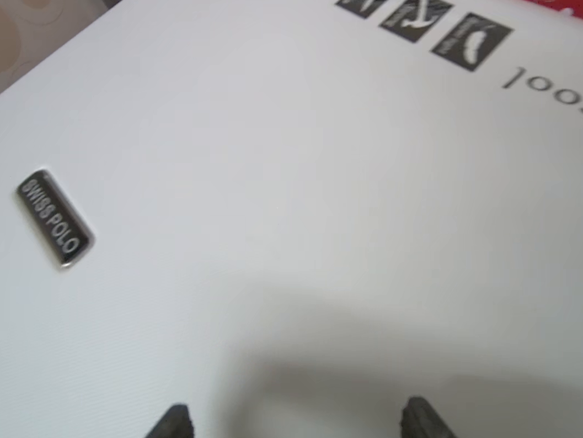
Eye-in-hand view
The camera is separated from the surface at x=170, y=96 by 0.18 m.
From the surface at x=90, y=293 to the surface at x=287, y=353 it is 0.08 m.
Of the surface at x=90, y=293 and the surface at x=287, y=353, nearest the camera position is the surface at x=287, y=353.
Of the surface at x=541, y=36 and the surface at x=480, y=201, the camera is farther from the surface at x=541, y=36.
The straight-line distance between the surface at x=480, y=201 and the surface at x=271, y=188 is 0.07 m.
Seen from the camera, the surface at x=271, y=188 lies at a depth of 0.14 m.
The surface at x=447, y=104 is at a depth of 0.14 m.
